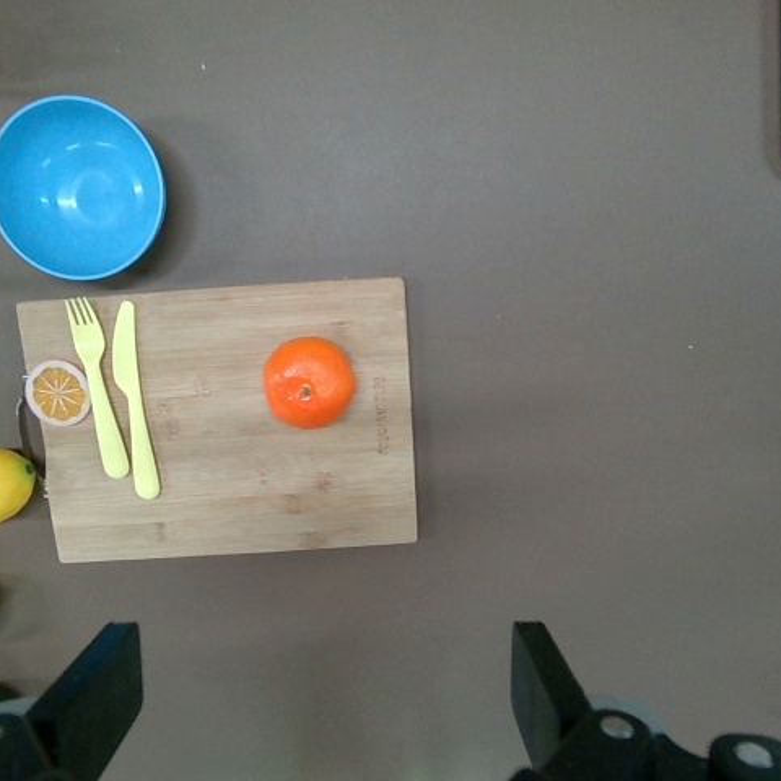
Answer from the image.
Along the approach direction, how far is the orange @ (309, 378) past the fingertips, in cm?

around 33.4 cm

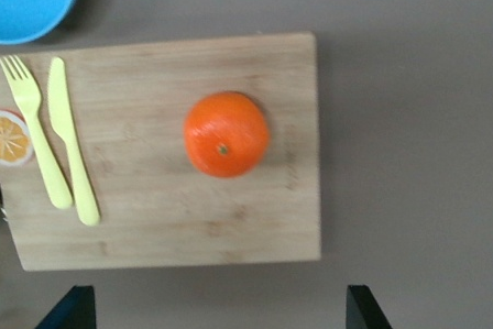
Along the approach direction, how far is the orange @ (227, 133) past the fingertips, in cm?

around 19.4 cm

